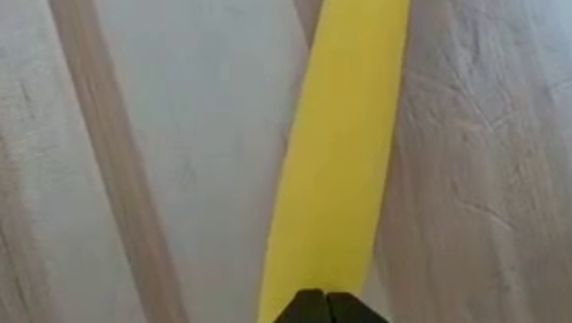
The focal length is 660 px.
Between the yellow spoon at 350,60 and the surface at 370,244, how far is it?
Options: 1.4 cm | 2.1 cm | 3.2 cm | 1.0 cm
3.2 cm
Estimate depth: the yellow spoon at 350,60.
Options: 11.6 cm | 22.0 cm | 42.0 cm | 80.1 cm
11.6 cm
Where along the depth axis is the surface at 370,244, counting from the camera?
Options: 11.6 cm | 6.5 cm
11.6 cm
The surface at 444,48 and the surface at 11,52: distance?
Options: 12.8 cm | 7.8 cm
7.8 cm
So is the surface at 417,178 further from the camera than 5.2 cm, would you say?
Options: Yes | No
Yes
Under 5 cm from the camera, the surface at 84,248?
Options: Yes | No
No
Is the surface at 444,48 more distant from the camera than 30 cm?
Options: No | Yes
No
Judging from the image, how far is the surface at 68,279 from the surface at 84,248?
0.6 cm
